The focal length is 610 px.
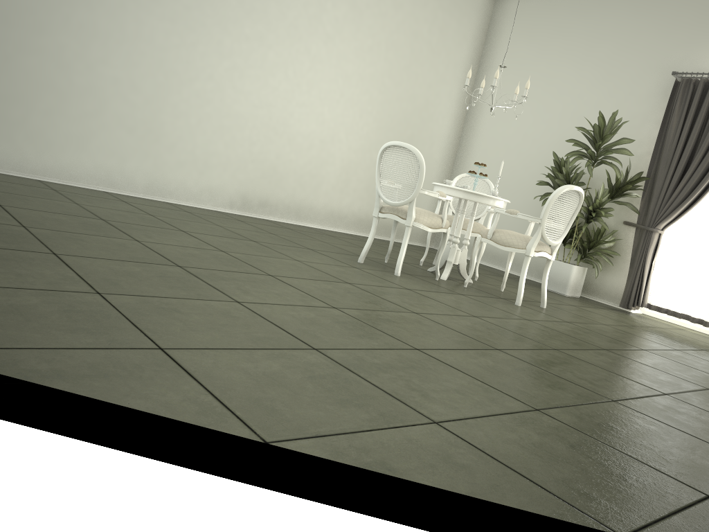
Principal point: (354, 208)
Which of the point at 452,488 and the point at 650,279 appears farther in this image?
the point at 650,279

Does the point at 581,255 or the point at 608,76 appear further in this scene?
the point at 608,76

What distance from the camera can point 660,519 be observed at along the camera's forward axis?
5.10 ft

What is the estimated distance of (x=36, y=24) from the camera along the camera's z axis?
5183 mm

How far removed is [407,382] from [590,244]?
5.30 m

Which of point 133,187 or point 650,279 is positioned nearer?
point 133,187

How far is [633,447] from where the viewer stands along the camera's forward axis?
6.80ft

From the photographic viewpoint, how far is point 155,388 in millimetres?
1589

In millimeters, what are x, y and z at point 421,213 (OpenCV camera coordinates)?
(555, 46, 5075)

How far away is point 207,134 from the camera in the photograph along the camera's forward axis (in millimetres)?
6377

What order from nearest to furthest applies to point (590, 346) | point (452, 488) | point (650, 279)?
point (452, 488) < point (590, 346) < point (650, 279)

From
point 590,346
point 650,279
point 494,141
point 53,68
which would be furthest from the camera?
point 494,141

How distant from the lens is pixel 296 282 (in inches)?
141

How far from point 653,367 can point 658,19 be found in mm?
4929

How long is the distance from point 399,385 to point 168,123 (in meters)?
4.68

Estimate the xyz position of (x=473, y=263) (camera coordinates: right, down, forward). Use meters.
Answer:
(1.03, 0.48, 5.29)

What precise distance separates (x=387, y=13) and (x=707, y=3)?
358 cm

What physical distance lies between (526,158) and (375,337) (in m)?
5.91

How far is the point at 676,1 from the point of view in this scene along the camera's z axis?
696 cm

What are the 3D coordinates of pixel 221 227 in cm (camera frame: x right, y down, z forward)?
(-114, 17, 526)

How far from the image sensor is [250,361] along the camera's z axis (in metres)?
1.98

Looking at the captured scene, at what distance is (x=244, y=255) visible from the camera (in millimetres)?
4083

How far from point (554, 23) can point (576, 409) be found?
6812 mm
